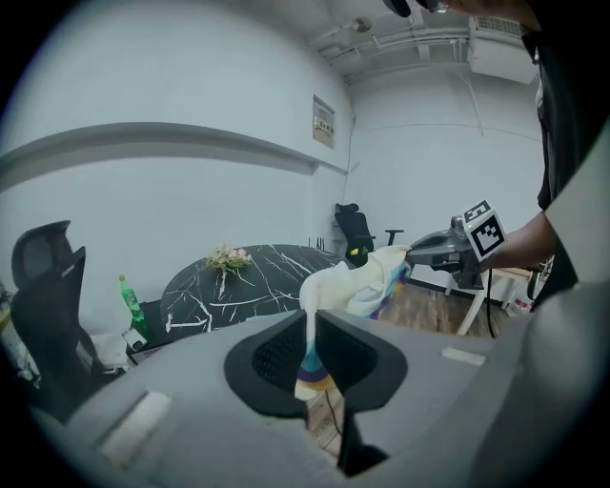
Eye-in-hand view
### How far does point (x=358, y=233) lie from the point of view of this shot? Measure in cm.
Roughly 180.8 centimeters.

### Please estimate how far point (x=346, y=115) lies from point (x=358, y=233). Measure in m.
The distance is about 1.748 meters.

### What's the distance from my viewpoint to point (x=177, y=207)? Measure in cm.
I'd say 72.8 centimeters.

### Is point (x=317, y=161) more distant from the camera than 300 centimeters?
No

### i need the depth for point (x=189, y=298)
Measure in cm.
It's roughly 36.1 centimeters from the lens.

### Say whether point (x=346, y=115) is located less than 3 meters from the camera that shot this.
Yes

